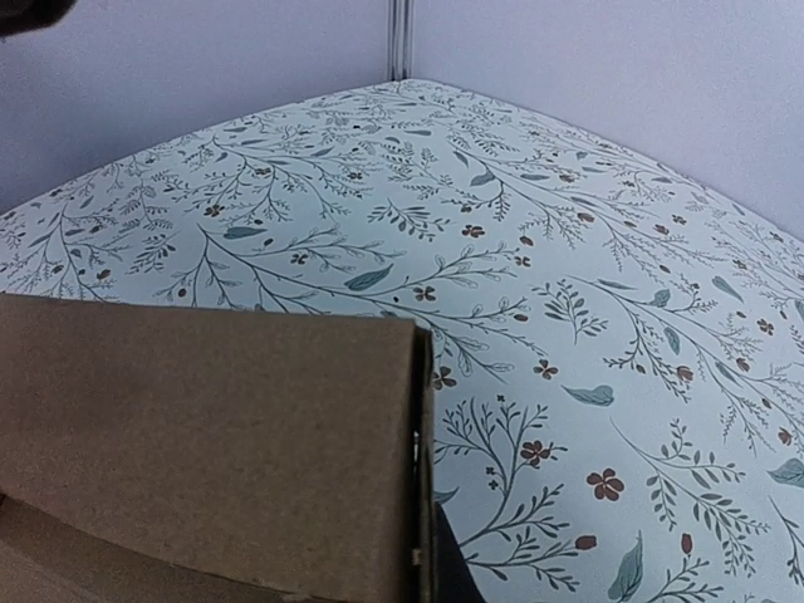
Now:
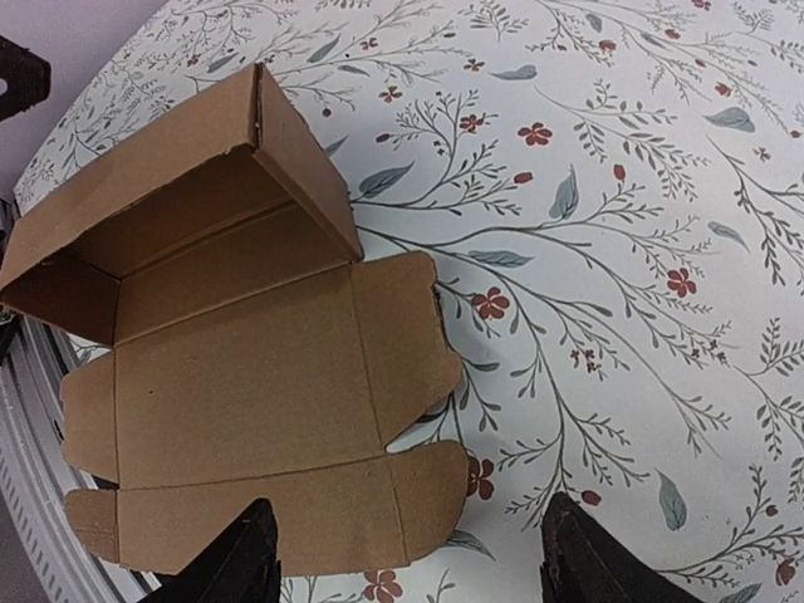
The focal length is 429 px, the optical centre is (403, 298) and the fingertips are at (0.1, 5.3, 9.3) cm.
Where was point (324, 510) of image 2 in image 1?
out of view
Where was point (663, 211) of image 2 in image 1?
[723, 591]
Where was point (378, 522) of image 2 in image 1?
out of view
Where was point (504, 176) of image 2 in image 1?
[564, 537]
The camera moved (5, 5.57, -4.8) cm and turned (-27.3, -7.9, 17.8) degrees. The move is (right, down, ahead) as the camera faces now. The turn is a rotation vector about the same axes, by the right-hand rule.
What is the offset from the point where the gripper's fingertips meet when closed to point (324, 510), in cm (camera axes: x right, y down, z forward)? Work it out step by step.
Match in image 1: out of view, so can't triangulate
Depth ≈ 16.9 cm
Right of the camera ≈ -3.4 cm
Down from the camera ≈ 9.2 cm
Offset = (right, down, depth) − fingertips = (-3.4, 9.2, 16.9) − (0.1, 5.3, 9.3) = (-3.5, 3.9, 7.6) cm
Between the fingers? no
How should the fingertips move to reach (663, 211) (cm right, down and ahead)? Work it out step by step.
Match in image 1: (723, 591)
Lens distortion: too large to triangulate
Depth ≈ 17.5 cm
Right of the camera ≈ 12.3 cm
Down from the camera ≈ -4.1 cm
Offset = (right, down, depth) − fingertips = (12.3, -4.1, 17.5) − (0.1, 5.3, 9.3) = (12.2, -9.4, 8.2) cm
Between the fingers? no
